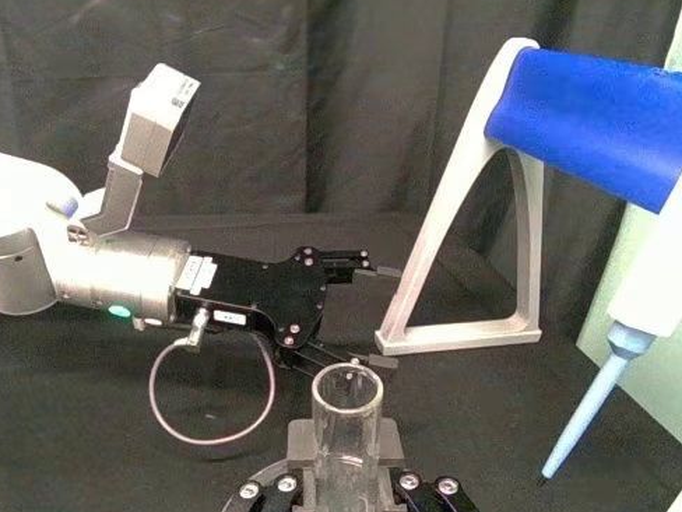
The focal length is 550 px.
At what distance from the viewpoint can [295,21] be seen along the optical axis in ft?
2.297

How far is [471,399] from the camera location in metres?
0.475

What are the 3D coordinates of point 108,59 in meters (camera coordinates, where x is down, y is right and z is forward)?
(-0.252, -0.298, 0.682)

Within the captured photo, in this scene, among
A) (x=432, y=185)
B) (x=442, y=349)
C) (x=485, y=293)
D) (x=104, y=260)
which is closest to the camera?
(x=104, y=260)

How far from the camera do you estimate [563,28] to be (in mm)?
759

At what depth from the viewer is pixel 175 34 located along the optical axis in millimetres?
681

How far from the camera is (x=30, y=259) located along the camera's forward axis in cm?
33.9

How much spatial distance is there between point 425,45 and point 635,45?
27.8cm

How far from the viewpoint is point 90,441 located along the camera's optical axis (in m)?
0.380

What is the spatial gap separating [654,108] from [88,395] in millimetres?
430

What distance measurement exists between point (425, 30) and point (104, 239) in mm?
557

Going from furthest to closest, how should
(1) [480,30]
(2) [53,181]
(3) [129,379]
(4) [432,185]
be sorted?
1. (4) [432,185]
2. (1) [480,30]
3. (3) [129,379]
4. (2) [53,181]

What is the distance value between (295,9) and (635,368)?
0.712m

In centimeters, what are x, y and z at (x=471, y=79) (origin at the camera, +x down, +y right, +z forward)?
(-24.6, 18.1, 77.9)

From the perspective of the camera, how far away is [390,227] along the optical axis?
2.624ft

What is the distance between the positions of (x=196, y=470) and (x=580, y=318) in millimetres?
766

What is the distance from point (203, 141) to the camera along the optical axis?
0.753 metres

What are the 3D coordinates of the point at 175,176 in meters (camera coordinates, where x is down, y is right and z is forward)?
(-0.113, -0.237, 0.771)

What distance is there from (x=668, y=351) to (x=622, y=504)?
19.25 inches

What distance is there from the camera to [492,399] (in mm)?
475

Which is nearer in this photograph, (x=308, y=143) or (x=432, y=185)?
(x=308, y=143)

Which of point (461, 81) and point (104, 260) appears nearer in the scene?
point (104, 260)

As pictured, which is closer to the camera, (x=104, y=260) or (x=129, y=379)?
(x=104, y=260)
